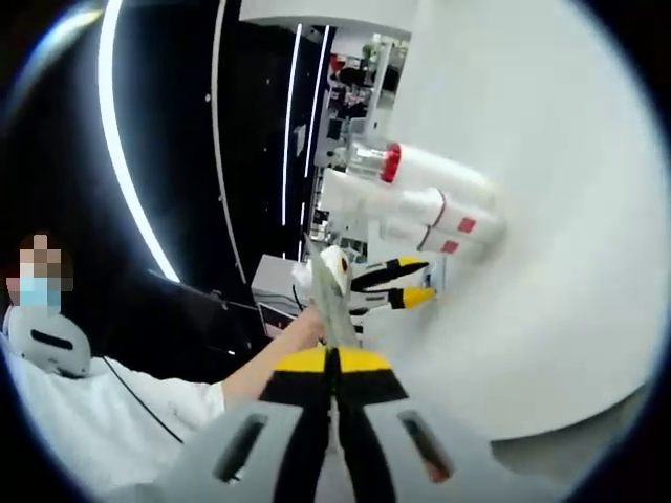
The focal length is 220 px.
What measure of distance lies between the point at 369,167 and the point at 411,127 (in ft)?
1.58

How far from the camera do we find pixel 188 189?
2203 mm

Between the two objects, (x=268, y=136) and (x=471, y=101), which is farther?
(x=268, y=136)

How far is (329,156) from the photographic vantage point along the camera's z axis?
206.61 inches

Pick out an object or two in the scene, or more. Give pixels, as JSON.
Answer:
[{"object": "thin pale flat sachet", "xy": [329, 299]}]

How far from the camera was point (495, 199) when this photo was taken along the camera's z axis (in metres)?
0.19

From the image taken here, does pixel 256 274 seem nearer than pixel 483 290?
No

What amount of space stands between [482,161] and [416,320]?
0.850ft

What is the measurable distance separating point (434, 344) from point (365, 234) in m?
2.98

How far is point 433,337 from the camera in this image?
10.36 inches

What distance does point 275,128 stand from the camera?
3846mm

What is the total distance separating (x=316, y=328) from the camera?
330 mm

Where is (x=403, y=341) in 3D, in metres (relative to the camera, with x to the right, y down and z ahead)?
(0.126, 0.165, 0.360)

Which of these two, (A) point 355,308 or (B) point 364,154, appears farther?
(A) point 355,308

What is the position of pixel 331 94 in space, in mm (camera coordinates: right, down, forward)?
(-34, -3393, 3944)

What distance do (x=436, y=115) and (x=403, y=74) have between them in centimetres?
62.1

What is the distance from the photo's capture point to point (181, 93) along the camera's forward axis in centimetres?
143.8

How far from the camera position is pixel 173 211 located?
6.753 feet
